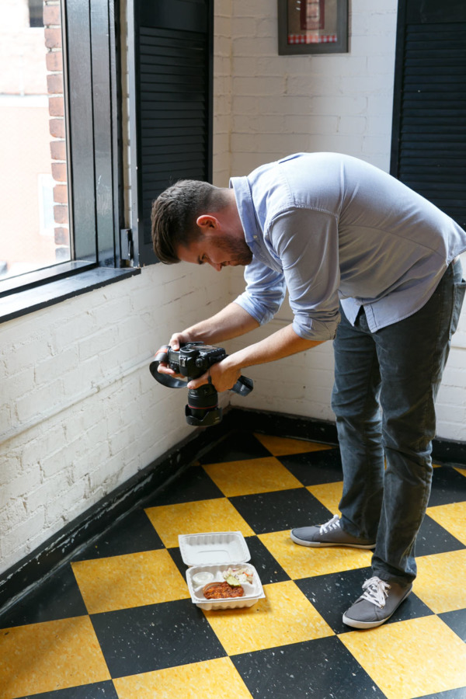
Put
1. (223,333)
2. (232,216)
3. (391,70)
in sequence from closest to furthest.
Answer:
(232,216)
(223,333)
(391,70)

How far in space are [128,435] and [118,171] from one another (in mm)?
980

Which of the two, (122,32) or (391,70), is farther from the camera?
(391,70)

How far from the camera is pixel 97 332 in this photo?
245 cm

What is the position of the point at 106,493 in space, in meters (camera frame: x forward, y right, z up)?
(2.65, -0.47, -0.53)

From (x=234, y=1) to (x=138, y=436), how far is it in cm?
187

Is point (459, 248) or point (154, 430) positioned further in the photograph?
point (154, 430)

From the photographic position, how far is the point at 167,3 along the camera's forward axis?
2500 mm

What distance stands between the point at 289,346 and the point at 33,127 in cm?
114

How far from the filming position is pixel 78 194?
249 cm

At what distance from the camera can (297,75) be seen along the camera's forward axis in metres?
3.01

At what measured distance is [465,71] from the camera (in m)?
2.66

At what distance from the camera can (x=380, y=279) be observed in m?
1.93

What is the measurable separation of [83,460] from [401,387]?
3.72 ft

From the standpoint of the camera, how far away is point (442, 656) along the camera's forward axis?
2.03 metres

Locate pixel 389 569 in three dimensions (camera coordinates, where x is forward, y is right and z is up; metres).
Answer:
(2.22, 0.49, -0.68)

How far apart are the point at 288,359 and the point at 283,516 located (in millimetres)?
860

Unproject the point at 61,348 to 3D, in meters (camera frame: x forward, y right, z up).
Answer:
(2.28, -0.55, 0.00)

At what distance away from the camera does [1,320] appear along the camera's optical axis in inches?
78.4

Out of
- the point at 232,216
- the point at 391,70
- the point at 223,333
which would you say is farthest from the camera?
the point at 391,70

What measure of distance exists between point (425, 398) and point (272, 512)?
0.97 metres

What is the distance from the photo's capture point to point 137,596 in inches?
89.1
